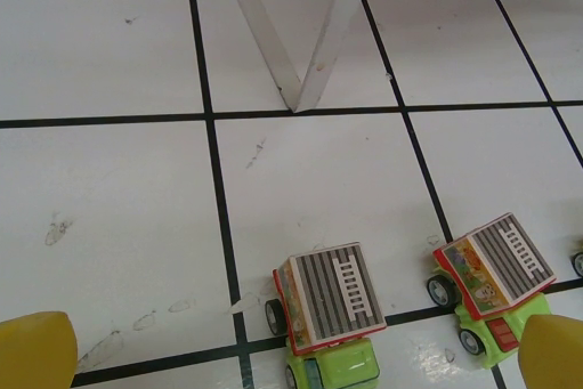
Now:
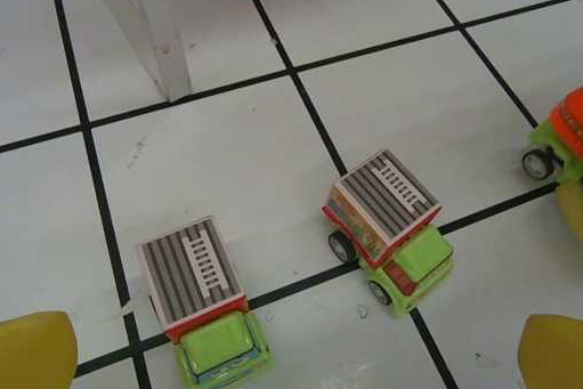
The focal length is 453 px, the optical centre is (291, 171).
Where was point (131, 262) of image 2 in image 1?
[244, 263]
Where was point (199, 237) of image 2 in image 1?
[347, 261]
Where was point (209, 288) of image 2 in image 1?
[355, 312]
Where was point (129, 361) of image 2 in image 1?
[235, 359]
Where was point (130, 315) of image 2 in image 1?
[239, 314]
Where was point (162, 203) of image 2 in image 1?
[277, 210]
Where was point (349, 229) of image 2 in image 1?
[461, 279]
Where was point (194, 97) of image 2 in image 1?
[315, 113]
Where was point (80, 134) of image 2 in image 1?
[203, 122]
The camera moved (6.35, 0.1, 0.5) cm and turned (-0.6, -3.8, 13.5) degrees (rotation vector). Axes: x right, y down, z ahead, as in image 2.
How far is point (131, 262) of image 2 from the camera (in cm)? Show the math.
Match in image 1: (244, 263)
Lens distortion: small
Without the rotation = (244, 263) rotated by (0.6, 3.8, -13.5) degrees = (296, 263)
Parallax in x = 296 - 131 = 165 px
Pixels from centre = 296 - 291 = 5 px
Depth = (focal length × move right - pixels from centre × move ahead) / parallax = (453 × 6.35 - 5 × 0.5) / 165 = (2876.55 - 2.5) / 165 = 2874.05 / 165 = 17.4 cm
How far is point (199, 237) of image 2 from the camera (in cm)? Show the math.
Match in image 1: (347, 261)
Lens distortion: small
Without the rotation = (347, 261) rotated by (0.6, 3.8, -13.5) degrees = (397, 238)
Parallax in x = 397 - 199 = 198 px
Pixels from centre = 397 - 291 = 106 px
Depth = (focal length × move right - pixels from centre × move ahead) / parallax = (453 × 6.35 - 106 × 0.5) / 198 = (2876.55 - 53) / 198 = 2823.55 / 198 = 14.3 cm
